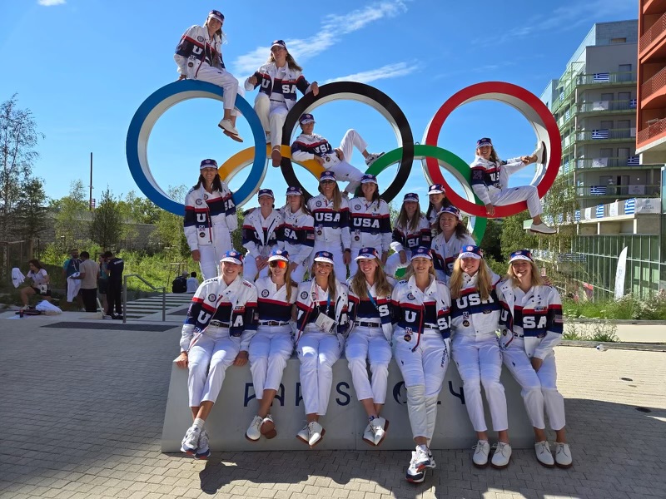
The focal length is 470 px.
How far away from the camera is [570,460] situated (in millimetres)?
3793

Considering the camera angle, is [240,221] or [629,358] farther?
[240,221]

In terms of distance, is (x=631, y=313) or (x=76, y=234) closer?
(x=631, y=313)

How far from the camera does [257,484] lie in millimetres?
3525

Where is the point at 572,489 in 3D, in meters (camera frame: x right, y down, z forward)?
(1.74, 1.74, 3.44)

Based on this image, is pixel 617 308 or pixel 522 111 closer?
pixel 522 111

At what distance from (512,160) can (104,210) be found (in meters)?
18.9

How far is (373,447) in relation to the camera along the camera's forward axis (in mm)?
4172

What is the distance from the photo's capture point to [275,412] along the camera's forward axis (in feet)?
13.9

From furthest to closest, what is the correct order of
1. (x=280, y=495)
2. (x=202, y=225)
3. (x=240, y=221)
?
(x=240, y=221), (x=202, y=225), (x=280, y=495)

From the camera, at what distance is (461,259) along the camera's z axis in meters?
4.50

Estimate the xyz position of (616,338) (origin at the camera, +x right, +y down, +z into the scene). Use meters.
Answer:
(5.31, 1.68, 8.86)

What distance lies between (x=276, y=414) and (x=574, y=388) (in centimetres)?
391

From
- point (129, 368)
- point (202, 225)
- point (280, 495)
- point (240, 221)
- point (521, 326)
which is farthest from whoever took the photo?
point (240, 221)

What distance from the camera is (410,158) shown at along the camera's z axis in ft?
20.7

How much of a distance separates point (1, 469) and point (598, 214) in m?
33.1

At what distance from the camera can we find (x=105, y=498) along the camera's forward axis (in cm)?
332

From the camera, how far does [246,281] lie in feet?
15.2

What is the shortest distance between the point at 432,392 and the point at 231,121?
4.18 meters

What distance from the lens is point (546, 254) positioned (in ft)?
68.5

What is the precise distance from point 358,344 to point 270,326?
2.98 ft

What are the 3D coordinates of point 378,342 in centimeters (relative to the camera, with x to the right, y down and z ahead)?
(42, 85, 436)

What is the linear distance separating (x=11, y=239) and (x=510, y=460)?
20019 mm
